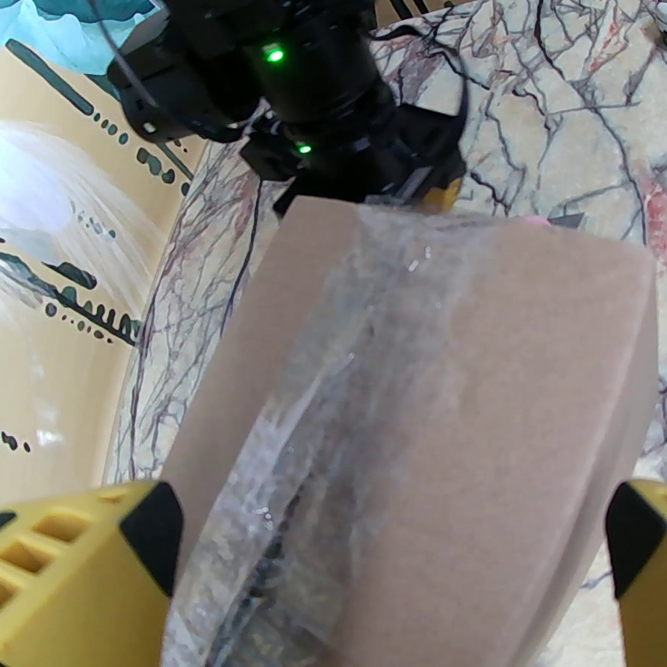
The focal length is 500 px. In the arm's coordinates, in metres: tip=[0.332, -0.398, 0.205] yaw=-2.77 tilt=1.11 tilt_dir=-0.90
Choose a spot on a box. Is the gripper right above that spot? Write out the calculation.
Box: pixel (429, 397)
Going straight down, the gripper lands at: (419, 505)
Offset right in the image ≈ 0.004 m
Offset up in the image ≈ 0.027 m
Image right, in the arm's axes = (cos(yaw), sin(yaw)) = (cos(-2.77), sin(-2.77)) = (-0.932, -0.363)
Image up, in the arm's axes = (-sin(yaw), cos(yaw)) = (0.363, -0.932)
Move = offset right × image right + offset up × image up = 0.004 × (-0.932, -0.363) + 0.027 × (0.363, -0.932) = (0.006, -0.027) m
Goal = tip + move = (0.332, -0.398) + (0.006, -0.027) = (0.338, -0.425) m
Distance to move = √(0.006² + (-0.027)²) = 0.028 m
Lined up (within 0.02 m)? 0.028 ≥ 0.02, so no
